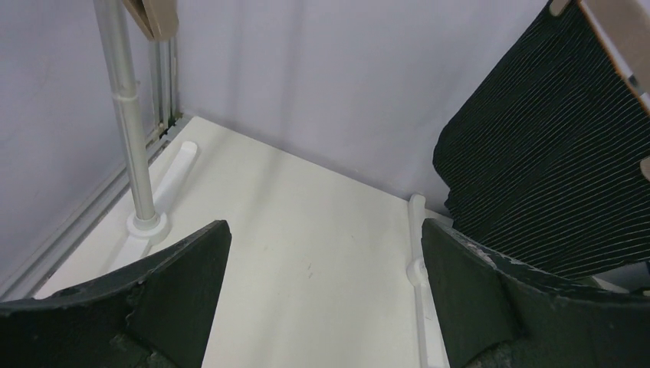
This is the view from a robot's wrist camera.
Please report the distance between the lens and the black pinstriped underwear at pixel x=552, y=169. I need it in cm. about 33.7 cm
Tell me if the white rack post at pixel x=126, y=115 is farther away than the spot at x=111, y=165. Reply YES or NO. NO
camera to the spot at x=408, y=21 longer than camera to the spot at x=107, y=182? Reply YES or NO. NO
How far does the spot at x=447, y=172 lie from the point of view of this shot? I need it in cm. about 50.4 cm
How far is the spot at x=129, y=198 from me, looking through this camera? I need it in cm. about 53.2 cm
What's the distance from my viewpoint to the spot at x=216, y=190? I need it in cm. about 59.9 cm
